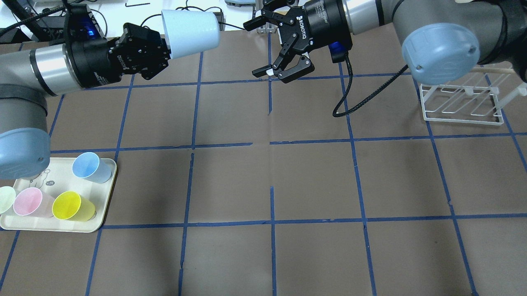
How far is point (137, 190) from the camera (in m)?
0.841
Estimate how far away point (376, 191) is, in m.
0.805
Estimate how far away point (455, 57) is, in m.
0.332
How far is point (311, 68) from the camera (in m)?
0.475
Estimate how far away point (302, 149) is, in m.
0.869
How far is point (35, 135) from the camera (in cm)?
40.6
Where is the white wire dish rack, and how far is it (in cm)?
(463, 102), 85.2 cm
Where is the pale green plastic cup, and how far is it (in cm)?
(8, 196), 80.1 cm
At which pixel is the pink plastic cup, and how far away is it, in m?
(31, 202), 0.804 m
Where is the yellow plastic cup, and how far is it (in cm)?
(68, 205), 79.6 cm
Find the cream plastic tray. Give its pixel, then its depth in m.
(99, 194), 0.841 m
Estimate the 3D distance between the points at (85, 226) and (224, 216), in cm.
39.0
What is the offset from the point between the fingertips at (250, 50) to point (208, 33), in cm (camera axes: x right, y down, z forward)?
-6.7, -1.2, -4.7
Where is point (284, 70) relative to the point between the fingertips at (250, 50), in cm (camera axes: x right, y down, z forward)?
5.8, 4.8, -4.2
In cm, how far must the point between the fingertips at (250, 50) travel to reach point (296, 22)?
9.6
